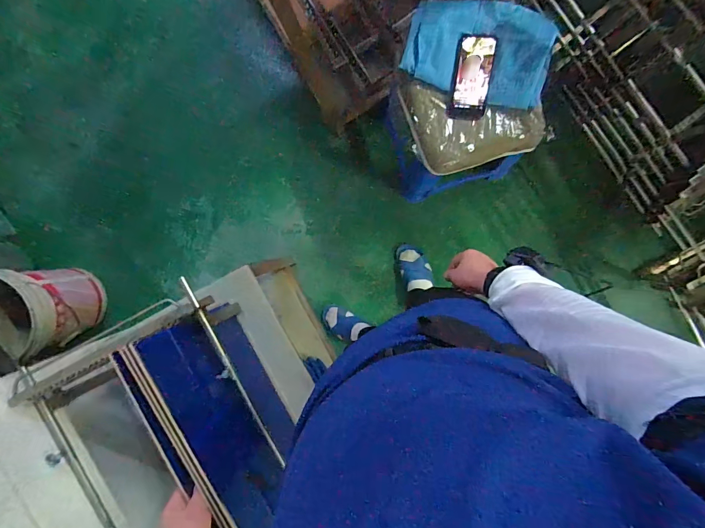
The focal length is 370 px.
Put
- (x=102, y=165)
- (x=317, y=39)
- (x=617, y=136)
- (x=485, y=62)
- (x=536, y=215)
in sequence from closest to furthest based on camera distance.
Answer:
1. (x=485, y=62)
2. (x=617, y=136)
3. (x=317, y=39)
4. (x=536, y=215)
5. (x=102, y=165)

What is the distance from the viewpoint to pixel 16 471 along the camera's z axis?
2.149ft

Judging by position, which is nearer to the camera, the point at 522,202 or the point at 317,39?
the point at 317,39

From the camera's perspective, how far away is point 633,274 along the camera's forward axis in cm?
127.5

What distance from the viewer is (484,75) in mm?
842

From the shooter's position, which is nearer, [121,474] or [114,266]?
[121,474]

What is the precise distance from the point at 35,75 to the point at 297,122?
0.928m

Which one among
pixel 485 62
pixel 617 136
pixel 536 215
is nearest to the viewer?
pixel 485 62

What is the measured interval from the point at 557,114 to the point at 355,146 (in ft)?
2.108

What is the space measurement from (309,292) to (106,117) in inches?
40.25

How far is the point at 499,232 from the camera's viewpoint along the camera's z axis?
134.9 cm

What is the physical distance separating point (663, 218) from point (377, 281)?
0.867m

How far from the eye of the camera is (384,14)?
1147mm

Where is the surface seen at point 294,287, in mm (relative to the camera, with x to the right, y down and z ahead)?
(-195, 79, 1245)

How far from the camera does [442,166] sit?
90.8cm

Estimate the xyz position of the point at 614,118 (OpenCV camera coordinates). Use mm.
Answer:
(687, -383, 973)

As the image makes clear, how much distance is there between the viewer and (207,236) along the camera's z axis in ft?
4.617

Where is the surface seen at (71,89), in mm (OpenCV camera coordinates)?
(-1023, -636, 1348)

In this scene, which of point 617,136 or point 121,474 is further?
point 617,136

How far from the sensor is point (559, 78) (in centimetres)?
105.6

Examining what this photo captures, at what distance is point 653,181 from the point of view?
3.254 ft

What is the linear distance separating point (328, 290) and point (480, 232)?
0.600 m

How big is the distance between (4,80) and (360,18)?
1230 millimetres
